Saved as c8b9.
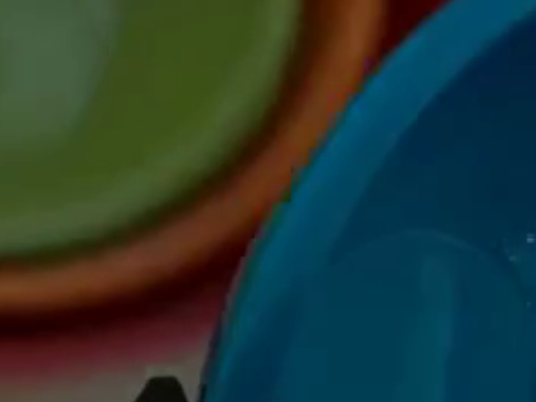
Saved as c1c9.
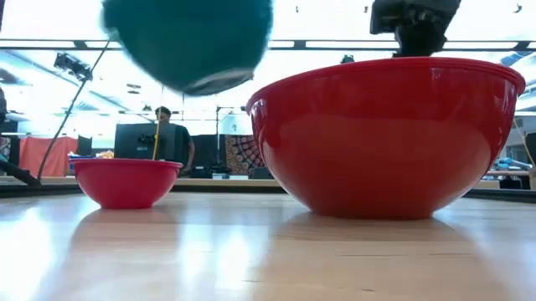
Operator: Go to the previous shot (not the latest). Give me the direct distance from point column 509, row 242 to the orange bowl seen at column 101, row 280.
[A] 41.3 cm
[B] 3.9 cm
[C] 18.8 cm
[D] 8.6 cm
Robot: [D] 8.6 cm
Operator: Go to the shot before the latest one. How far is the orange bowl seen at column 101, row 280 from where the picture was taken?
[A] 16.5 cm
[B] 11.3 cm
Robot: [A] 16.5 cm
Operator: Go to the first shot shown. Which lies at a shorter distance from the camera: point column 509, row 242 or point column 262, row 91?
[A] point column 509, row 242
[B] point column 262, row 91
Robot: [A] point column 509, row 242
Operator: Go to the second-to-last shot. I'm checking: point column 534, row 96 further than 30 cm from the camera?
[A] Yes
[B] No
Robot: [B] No
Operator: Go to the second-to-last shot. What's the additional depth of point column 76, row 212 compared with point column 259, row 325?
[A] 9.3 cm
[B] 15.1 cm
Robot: [A] 9.3 cm
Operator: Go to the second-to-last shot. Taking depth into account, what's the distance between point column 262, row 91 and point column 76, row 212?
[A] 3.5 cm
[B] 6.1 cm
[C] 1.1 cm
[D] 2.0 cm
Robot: [B] 6.1 cm
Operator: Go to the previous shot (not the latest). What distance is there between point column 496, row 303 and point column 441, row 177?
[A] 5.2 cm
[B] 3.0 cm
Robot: [B] 3.0 cm
